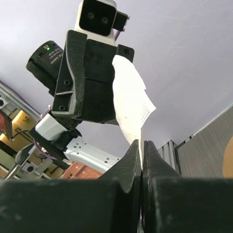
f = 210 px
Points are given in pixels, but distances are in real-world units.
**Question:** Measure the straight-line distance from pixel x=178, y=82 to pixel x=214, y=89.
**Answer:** The 3D distance between pixel x=178, y=82 and pixel x=214, y=89 comes to 13.2 cm.

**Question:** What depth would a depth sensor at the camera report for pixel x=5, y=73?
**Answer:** Along the camera's viewing axis, pixel x=5, y=73 is 82.0 cm out.

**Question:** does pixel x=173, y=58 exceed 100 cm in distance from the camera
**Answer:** No

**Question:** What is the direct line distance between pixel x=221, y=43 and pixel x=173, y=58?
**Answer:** Going straight from pixel x=221, y=43 to pixel x=173, y=58 covers 16.7 cm.

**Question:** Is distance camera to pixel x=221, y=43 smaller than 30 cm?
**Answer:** No

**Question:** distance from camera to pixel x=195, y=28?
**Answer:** The depth at pixel x=195, y=28 is 65.4 cm.

